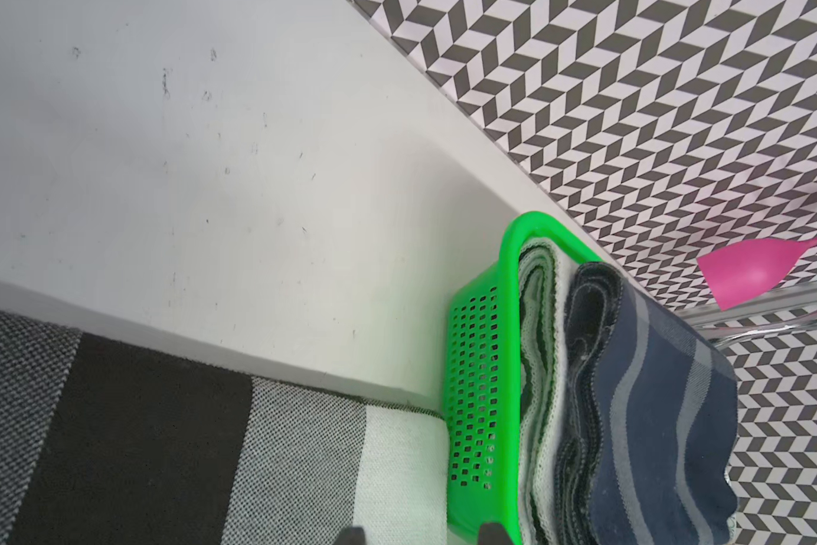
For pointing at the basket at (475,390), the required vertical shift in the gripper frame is down.
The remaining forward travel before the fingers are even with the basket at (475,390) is 16.8 cm.
